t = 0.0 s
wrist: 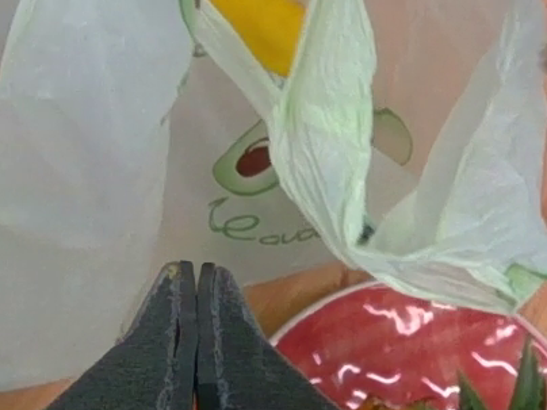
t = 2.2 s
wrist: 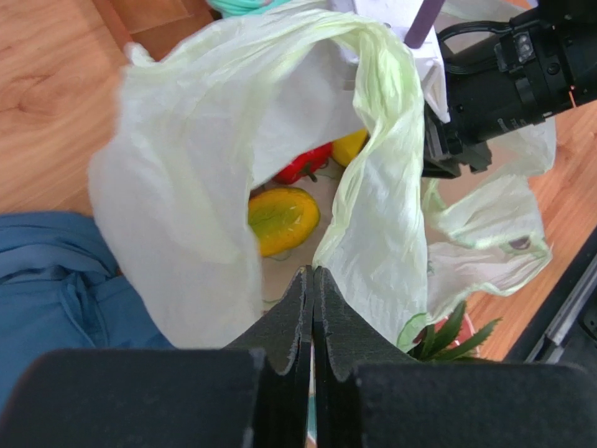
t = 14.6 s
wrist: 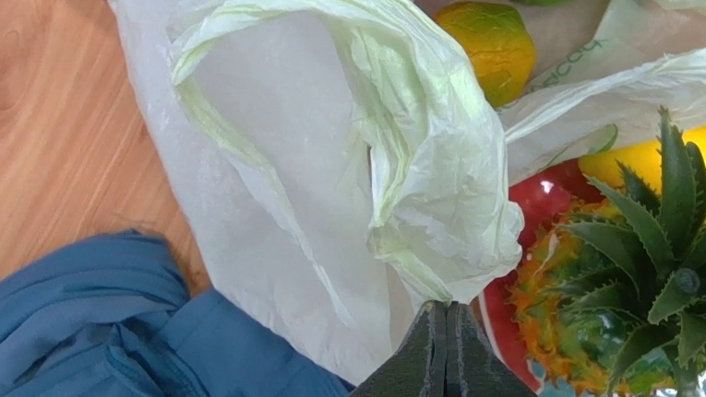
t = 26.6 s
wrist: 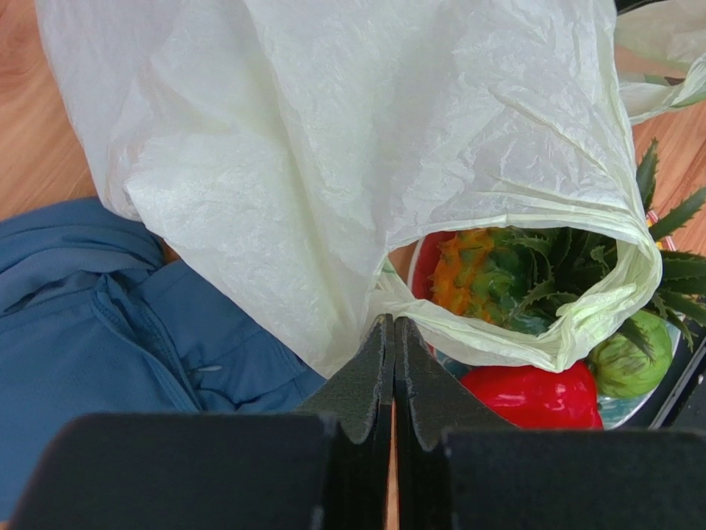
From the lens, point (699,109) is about 14.9 inches away.
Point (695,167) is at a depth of 14.9 inches.
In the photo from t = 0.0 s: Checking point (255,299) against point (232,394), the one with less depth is point (232,394).
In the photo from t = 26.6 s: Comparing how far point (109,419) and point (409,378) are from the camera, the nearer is point (109,419).
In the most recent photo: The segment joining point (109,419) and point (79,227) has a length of 12.5 inches.
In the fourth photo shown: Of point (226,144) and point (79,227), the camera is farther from point (79,227).
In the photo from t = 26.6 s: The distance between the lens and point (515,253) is 10.2 inches.
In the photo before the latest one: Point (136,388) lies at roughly 12.6 inches from the camera.
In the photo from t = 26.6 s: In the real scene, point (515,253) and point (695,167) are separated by 9.7 inches, point to point.
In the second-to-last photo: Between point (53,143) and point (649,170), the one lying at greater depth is point (53,143).
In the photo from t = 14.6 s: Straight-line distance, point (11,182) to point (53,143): 1.4 inches.
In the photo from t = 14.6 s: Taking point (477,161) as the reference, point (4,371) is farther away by 6.7 inches.
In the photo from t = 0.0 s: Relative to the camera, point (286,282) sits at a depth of 19.0 inches.
